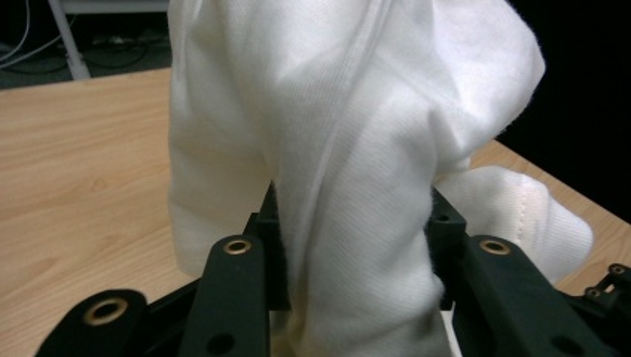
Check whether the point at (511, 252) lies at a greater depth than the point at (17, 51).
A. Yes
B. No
B. No

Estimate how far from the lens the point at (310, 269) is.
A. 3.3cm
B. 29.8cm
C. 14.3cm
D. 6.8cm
D. 6.8cm

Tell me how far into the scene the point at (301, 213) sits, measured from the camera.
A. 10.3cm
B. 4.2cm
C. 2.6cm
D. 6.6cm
D. 6.6cm

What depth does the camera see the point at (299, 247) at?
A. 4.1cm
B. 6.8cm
B. 6.8cm

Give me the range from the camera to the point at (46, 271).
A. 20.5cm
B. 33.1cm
A. 20.5cm

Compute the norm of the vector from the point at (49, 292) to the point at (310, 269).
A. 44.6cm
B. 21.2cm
B. 21.2cm

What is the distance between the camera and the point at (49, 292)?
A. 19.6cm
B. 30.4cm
A. 19.6cm

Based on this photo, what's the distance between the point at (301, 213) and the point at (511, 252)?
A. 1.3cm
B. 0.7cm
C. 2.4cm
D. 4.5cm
D. 4.5cm

